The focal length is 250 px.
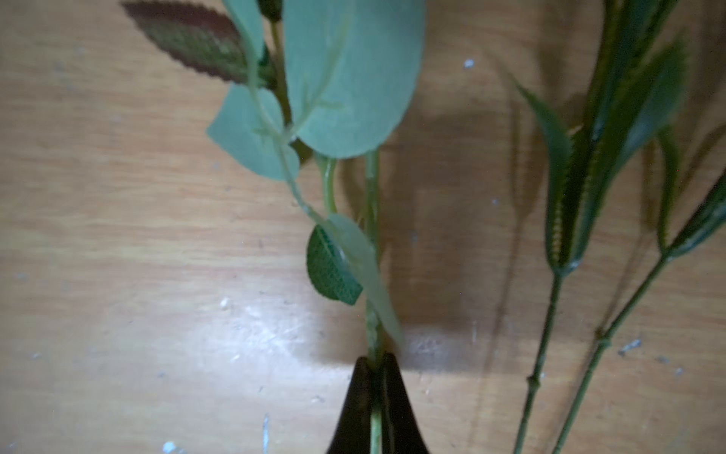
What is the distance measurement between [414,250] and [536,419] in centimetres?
8.6

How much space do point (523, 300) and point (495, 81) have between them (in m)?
0.073

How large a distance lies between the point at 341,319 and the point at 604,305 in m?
0.099

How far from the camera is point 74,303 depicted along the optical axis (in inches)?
3.89

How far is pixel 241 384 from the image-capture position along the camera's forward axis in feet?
0.343

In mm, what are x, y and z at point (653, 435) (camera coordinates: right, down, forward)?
(120, 83, 106)

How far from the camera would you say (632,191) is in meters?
0.087

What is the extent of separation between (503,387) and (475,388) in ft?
0.036

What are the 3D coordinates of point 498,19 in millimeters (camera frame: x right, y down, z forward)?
(41, -59, 78)

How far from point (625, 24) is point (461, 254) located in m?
0.080

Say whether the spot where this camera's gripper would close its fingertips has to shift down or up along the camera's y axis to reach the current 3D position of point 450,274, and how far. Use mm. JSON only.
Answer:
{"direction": "up", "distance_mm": 34}

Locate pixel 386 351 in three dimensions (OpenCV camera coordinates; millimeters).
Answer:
(8, 46, 99)

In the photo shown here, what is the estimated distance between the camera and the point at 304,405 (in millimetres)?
106

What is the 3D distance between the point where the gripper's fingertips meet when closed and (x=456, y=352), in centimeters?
3.5

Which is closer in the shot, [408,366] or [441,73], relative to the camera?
[441,73]

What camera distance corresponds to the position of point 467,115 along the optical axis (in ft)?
0.274

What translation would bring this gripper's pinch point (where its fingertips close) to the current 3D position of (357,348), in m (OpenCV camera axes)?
(-0.004, -0.005, 0.005)

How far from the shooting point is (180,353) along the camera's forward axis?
0.102m

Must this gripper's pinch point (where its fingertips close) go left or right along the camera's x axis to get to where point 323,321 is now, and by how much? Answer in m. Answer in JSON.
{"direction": "left", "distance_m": 0.017}

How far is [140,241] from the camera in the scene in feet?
0.307

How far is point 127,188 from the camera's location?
0.090m

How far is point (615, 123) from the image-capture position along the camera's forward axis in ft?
0.251

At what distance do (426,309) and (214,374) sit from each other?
0.090 metres
